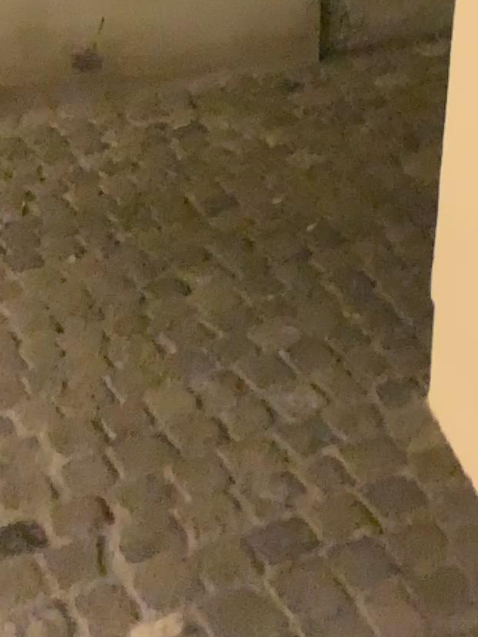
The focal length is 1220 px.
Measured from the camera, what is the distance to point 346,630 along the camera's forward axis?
185 centimetres

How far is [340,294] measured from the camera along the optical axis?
2.70 m

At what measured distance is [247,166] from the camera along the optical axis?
3.34m

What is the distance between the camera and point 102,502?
83.3 inches

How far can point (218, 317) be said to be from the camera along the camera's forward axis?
8.69 feet

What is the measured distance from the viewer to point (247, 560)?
1.98 metres

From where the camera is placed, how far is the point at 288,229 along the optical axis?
2.99 m

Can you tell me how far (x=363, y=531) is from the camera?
2.03m

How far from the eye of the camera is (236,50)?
3931 mm

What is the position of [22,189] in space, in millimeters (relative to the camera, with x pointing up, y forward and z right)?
(349, 3306, -589)
